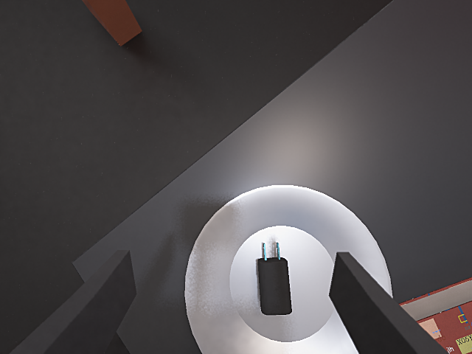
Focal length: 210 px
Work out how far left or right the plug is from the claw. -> 3.5 cm to the right
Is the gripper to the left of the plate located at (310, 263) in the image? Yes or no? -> yes
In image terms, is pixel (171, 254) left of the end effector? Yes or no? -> yes
